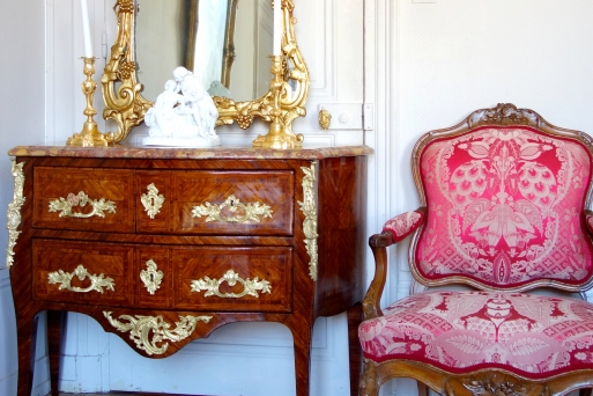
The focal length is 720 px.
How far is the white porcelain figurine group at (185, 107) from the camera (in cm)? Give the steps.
Edge pixels: (180, 66), (180, 147)
True size ≈ 28.4 cm
Size in the image = 147 − 66 = 81 px
Depth = focal length × true size / size in the image = 720 × 28.4 / 81 = 252.4 cm
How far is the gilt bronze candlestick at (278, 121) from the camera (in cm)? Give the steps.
Edge pixels: (281, 54), (261, 148)
True size ≈ 35.3 cm
Size in the image = √((281 − 261)² + (148 − 54)²) = 96 px
Depth = focal length × true size / size in the image = 720 × 35.3 / 96 = 264.7 cm
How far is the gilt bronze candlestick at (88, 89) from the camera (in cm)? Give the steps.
Edge pixels: (87, 57), (86, 147)
True size ≈ 33.4 cm
Size in the image = √((87 − 86)² + (147 − 57)²) = 90 px
Depth = focal length × true size / size in the image = 720 × 33.4 / 90 = 267.2 cm
